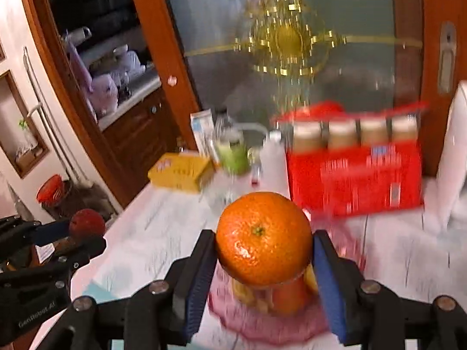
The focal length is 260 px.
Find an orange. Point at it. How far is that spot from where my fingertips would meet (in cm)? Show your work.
Where the fingertips would meet: pixel (265, 239), depth: about 12.9 cm
Orange: pixel (263, 233), depth: about 10.2 cm
Forward = object depth - fingertip depth = 10.2 - 12.9 = -2.7 cm
Right of the fingertips: about -0.1 cm
Down from the fingertips: about -1.0 cm
Distance = sqrt(forward^2 + right^2 + down^2) = sqrt((-2.7)^2 + (-0.1)^2 + (-1.0)^2) = 2.9 cm
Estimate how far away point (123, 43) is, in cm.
179.4
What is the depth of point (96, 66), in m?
1.498
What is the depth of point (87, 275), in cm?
52.7
